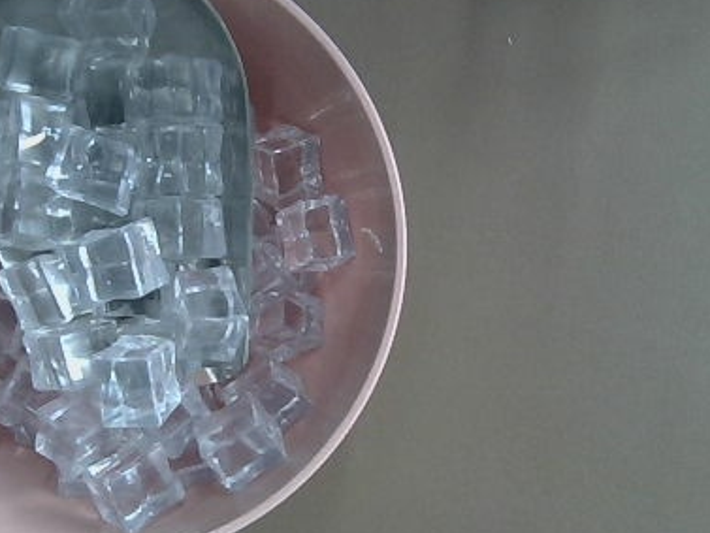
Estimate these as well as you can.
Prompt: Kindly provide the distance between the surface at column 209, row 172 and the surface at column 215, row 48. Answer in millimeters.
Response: around 39 mm

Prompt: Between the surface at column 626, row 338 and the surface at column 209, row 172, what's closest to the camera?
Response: the surface at column 209, row 172

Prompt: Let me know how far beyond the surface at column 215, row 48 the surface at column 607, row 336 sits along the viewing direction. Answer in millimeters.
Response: around 105 mm

